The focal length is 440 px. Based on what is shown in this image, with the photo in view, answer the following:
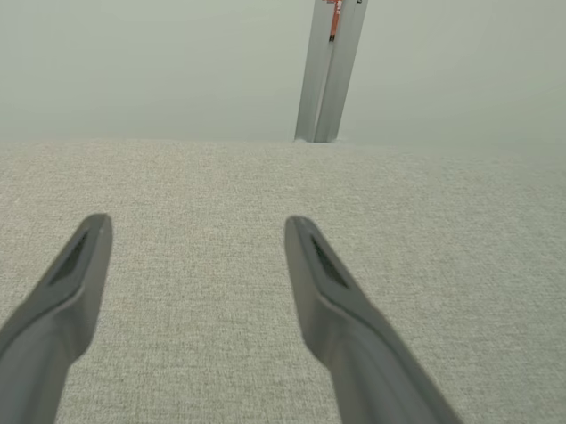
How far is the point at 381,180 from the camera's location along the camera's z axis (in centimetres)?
40.4

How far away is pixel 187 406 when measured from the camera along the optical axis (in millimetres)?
198

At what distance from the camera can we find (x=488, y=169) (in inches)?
17.87

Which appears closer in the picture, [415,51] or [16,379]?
[16,379]

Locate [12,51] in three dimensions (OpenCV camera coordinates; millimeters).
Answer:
(-429, -262, 615)

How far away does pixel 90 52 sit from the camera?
0.643 meters

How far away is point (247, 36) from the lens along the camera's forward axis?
0.683 m

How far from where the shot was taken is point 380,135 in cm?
82.6

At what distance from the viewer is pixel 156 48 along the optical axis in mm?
662

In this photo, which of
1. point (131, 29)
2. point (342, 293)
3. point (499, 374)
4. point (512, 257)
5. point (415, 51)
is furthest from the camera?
point (415, 51)

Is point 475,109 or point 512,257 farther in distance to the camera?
point 475,109

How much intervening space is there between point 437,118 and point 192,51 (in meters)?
0.441

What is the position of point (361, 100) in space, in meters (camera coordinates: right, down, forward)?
(0.130, -0.192, 0.780)

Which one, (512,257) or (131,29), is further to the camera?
(131,29)

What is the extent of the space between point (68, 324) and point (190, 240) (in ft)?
0.729

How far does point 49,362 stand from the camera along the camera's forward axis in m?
0.064

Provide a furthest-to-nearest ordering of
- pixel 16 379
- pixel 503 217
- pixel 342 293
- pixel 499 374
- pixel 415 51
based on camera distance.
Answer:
pixel 415 51 > pixel 503 217 > pixel 499 374 > pixel 342 293 > pixel 16 379

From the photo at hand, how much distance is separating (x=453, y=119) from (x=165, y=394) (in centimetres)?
76.2

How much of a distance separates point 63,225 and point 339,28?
0.569 metres

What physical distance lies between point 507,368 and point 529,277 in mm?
85

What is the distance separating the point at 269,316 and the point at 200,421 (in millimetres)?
72

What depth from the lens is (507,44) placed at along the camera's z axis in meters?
0.768

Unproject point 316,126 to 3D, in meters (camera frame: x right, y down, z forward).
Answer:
(0.058, -0.153, 0.796)
